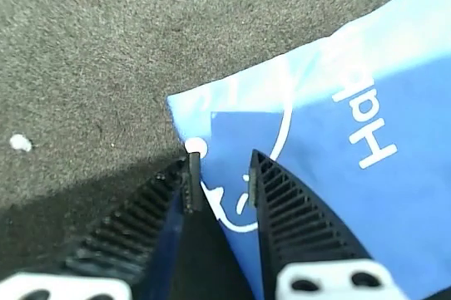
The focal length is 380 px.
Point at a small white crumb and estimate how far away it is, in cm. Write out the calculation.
Location: (21, 141)
Edge pixels: (8, 140), (31, 144)
Apparent size = √((31 − 8)² + (144 − 140)²) = 23 px
True size ≈ 1.2 cm
Distance from the camera = focal length × true size ÷ apparent size = 380 × 1.2 ÷ 23 = 19.8 cm
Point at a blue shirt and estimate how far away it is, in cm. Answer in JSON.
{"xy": [371, 85], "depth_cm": 18.0}
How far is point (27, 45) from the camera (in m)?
0.182
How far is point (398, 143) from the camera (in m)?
0.180
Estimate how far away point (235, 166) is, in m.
0.172
